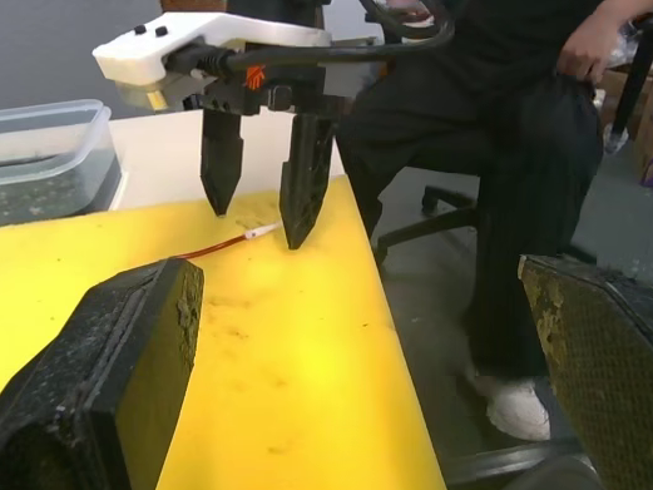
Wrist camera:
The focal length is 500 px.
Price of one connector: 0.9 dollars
Query: So how far away from us is point (x=263, y=260) in this picture? [centimeters] Digits only.
Result: 27.2
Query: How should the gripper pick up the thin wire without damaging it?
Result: It should close gently around the wire and lift it slowly, without pulling hard or bending it sharply.
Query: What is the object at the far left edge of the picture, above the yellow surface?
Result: It is a clear plastic container.
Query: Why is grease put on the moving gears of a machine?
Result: Grease reduces friction and wear between the gears as they turn.
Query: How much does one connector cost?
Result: One connector costs 0.9 dollars.
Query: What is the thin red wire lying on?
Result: The thin red wire is lying on a yellow surface on the table.
Query: I want to know how far the seated person at pixel (x=504, y=85) is from the camera. [centimeters] Digits only.
Result: 90.0
